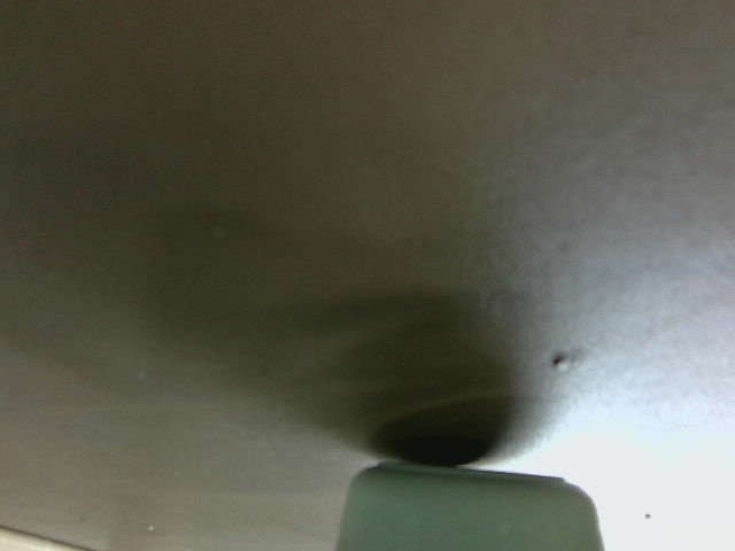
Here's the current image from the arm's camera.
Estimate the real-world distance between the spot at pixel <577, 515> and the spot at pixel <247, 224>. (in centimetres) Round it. Best guess: 8 cm.
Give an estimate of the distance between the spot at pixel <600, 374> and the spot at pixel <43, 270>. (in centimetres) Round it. Somewhere around 9 cm.
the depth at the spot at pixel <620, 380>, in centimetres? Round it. Somewhere near 10 cm.
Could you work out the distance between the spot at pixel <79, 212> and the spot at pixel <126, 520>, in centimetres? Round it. Roughly 20 cm in a straight line.
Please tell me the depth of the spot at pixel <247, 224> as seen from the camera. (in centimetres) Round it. The spot at pixel <247, 224> sits about 7 cm away.
